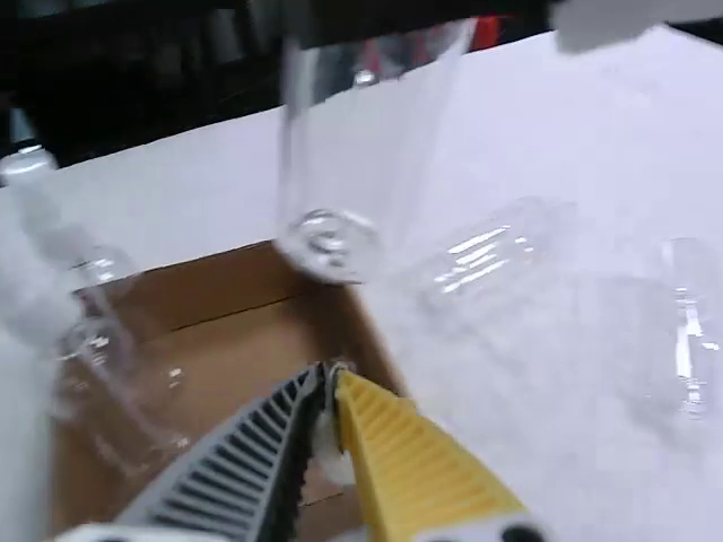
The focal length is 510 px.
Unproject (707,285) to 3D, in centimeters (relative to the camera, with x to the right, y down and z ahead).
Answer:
(23.6, 1.3, 33.9)

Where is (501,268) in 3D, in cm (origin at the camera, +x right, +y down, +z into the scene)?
(10.3, 0.2, 35.0)

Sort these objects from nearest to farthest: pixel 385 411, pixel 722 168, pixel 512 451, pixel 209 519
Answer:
pixel 209 519
pixel 385 411
pixel 512 451
pixel 722 168

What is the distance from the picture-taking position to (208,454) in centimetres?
9.2

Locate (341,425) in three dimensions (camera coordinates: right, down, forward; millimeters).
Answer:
(-2, 38, 121)

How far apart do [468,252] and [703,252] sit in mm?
164

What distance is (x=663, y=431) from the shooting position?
0.272 meters

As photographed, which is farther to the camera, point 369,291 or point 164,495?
point 369,291

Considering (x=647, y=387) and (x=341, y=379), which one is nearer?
(x=341, y=379)

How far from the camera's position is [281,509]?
8.9 centimetres

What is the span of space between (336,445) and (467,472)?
0.132ft

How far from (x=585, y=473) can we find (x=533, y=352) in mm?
71

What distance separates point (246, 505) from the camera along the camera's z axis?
0.081m

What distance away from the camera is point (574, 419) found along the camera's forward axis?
28.0cm

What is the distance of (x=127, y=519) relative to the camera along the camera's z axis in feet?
0.253

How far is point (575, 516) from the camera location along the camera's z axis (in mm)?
250

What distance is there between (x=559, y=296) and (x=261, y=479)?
0.287 m

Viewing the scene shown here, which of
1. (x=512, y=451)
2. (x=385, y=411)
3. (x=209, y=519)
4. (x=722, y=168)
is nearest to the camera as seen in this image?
(x=209, y=519)

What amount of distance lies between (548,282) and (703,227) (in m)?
0.139

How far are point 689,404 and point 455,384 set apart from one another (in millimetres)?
126

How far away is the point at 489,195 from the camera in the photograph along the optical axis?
407 millimetres

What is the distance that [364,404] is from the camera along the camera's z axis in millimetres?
117

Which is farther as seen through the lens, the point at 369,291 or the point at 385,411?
the point at 369,291
